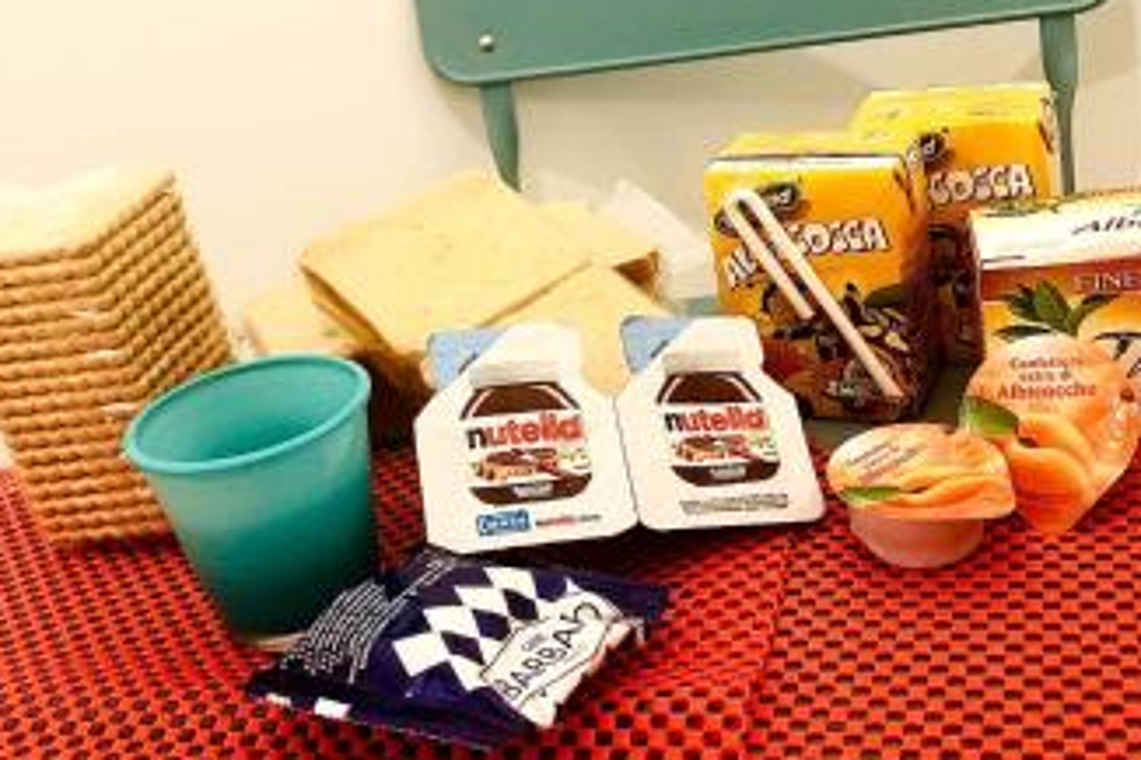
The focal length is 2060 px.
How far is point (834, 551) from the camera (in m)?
0.55
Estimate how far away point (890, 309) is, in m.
0.59
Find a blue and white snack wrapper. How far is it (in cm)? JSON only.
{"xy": [460, 646], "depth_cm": 49.2}
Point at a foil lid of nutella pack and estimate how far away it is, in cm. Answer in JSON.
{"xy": [519, 443], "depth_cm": 55.1}
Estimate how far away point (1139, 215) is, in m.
0.58
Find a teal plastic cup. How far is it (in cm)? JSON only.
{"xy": [267, 485], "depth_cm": 51.7}
